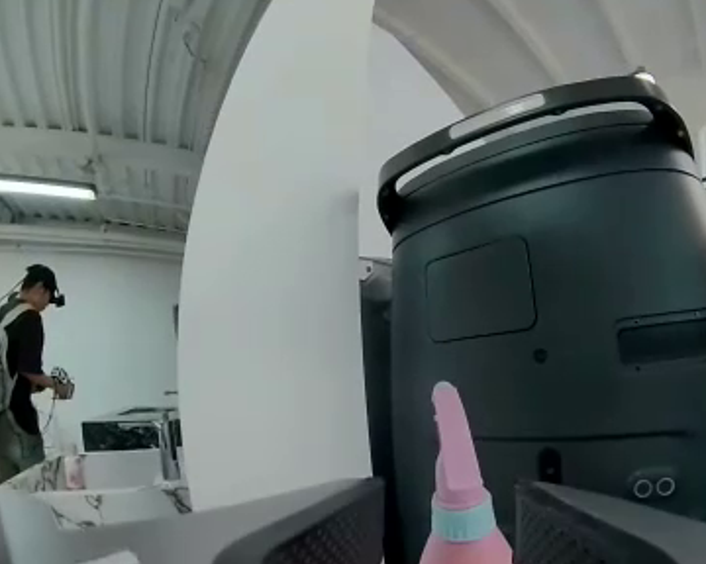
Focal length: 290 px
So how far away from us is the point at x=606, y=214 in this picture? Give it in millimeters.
Around 262 mm.
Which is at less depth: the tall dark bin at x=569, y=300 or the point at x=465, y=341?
The tall dark bin at x=569, y=300 is nearer.
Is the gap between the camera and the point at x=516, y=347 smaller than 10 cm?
No
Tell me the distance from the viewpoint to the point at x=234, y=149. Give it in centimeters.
41.7 cm.
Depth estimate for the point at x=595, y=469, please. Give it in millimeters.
Around 199 mm.
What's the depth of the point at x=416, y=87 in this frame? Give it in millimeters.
The camera is 2387 mm from the point at x=416, y=87.
